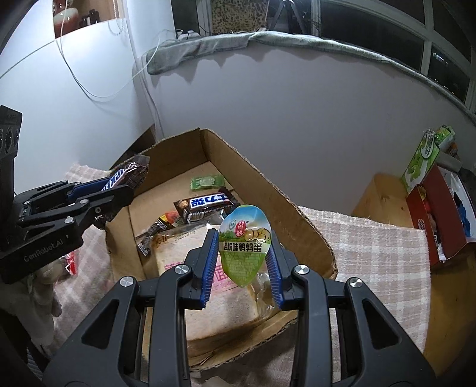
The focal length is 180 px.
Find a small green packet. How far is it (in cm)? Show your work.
Location: (207, 182)
Edge pixels: (190, 184), (224, 180)
Size in the image = sqrt((224 - 190)^2 + (184 - 180)^2) = 34 px
Physical size ≈ 5.1 cm
Distance = focal length * physical size / size in the image = 180 * 5.1 / 34 = 27.0 cm
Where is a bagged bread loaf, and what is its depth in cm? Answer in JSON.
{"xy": [178, 253], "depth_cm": 15.4}
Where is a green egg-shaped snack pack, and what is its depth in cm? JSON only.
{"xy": [245, 244], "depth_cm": 10.2}
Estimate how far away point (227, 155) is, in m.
0.234
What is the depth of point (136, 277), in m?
0.154
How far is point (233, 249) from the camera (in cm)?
10.6
